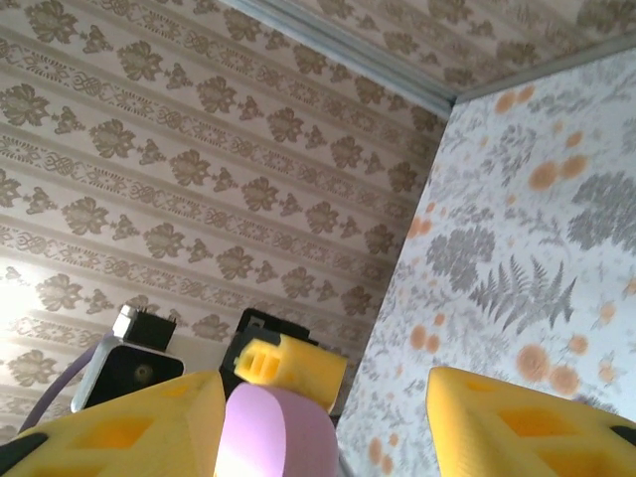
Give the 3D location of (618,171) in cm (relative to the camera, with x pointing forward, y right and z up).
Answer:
(41.5, 32.2, 7.2)

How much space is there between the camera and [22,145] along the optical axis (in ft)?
2.057

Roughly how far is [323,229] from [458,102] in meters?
0.370

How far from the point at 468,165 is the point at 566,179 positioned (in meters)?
0.204

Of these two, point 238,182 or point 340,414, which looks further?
point 340,414

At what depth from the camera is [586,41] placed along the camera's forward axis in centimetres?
52.4

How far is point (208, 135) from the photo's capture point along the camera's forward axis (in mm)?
711

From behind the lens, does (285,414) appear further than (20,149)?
No

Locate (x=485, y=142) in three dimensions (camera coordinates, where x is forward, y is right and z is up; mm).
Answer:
(640, 273, 158)

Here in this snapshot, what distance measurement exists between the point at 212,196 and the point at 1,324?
41.3 centimetres

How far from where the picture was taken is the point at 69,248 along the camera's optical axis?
66.7 centimetres

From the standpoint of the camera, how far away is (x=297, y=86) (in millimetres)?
746

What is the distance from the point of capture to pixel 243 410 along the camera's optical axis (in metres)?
0.147

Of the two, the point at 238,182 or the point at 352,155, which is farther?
the point at 352,155

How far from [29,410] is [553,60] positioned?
104.6 centimetres

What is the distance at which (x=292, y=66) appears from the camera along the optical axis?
0.738 m

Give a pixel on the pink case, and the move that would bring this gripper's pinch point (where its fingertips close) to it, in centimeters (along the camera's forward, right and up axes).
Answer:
(273, 432), offset (3.8, -1.7, -3.1)

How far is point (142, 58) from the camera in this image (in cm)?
66.3
